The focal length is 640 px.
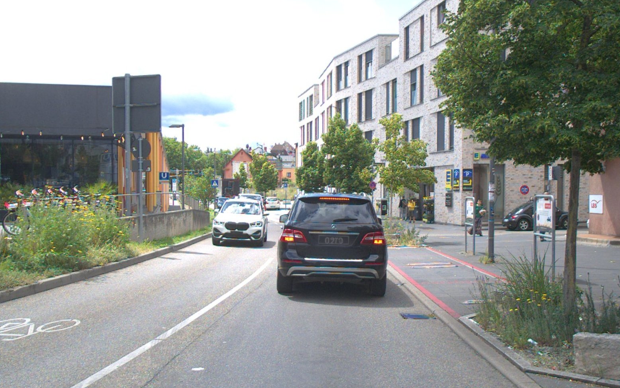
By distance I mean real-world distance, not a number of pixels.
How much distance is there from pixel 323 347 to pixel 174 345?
1.63 m

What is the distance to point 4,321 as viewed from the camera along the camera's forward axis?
8.30m

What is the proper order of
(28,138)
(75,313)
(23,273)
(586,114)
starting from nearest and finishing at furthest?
(586,114)
(75,313)
(23,273)
(28,138)

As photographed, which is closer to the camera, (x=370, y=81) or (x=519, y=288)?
(x=519, y=288)

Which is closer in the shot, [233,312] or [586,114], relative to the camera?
[586,114]

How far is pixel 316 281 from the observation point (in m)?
10.5

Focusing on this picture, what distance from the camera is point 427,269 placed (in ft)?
49.7

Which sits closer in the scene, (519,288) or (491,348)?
(491,348)

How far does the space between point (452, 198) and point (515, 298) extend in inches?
1308

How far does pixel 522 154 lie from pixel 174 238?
18593 mm

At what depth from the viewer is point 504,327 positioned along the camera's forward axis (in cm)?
748

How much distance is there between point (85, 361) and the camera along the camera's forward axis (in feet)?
20.9

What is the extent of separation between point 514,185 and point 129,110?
2525 centimetres

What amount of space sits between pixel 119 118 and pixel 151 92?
1475 mm

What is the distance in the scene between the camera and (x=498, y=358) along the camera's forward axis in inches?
260

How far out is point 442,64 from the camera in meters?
8.37

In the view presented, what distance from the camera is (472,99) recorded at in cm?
753

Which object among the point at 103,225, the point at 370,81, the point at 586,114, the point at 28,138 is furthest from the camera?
the point at 370,81

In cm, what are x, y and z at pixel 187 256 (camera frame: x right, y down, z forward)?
(-346, 169, 1818)

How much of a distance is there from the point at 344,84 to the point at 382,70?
8.67 meters

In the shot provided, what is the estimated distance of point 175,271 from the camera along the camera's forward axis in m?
14.2

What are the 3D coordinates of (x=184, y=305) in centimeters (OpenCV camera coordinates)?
(-190, 162, 976)

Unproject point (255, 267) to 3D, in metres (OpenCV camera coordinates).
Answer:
(-1.33, 1.70, 15.65)
